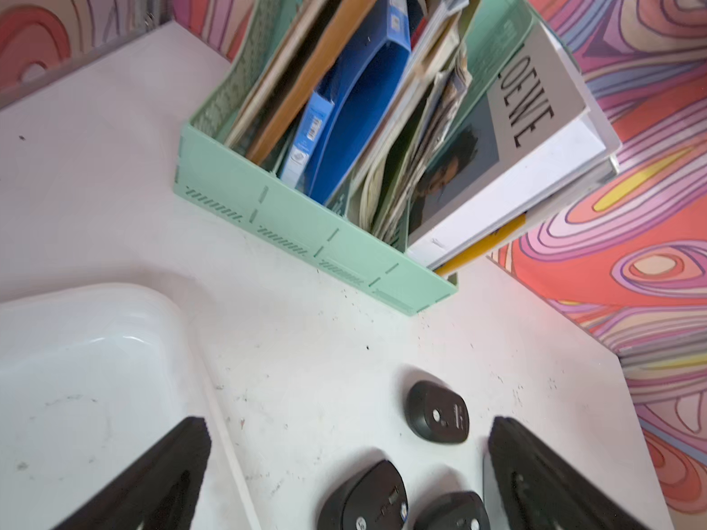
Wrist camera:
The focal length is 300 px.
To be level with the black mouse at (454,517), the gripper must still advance 9.5 centimetres.
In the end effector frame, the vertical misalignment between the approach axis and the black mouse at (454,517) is 25.0 centimetres down.
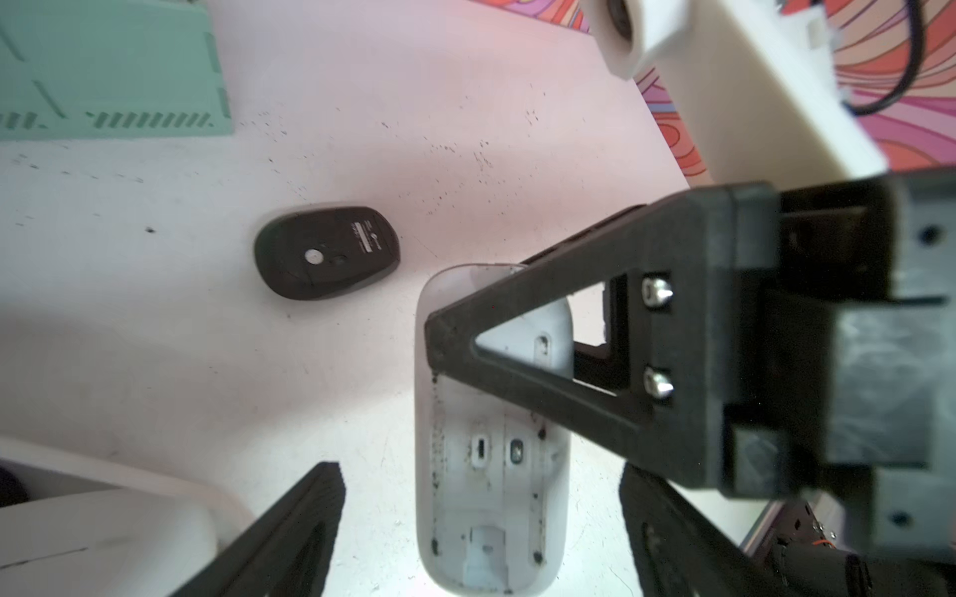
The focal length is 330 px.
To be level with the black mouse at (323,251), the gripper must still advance 15.0 centimetres.
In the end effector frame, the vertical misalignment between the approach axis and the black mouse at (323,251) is 1.0 centimetres up.
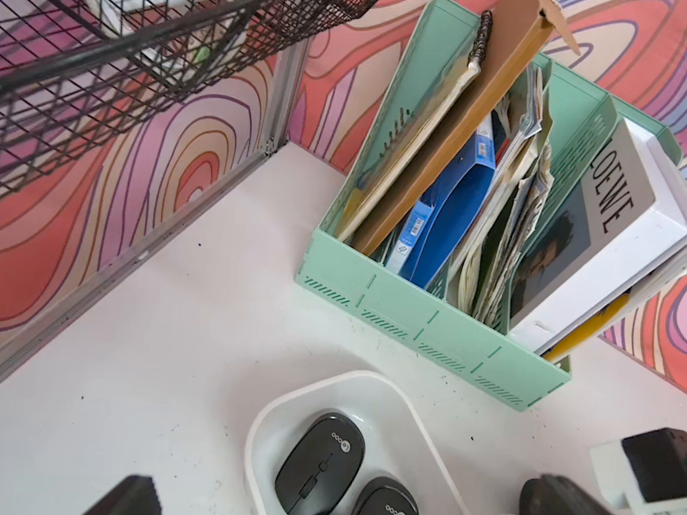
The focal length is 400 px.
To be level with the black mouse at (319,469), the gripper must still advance 17.7 centimetres.
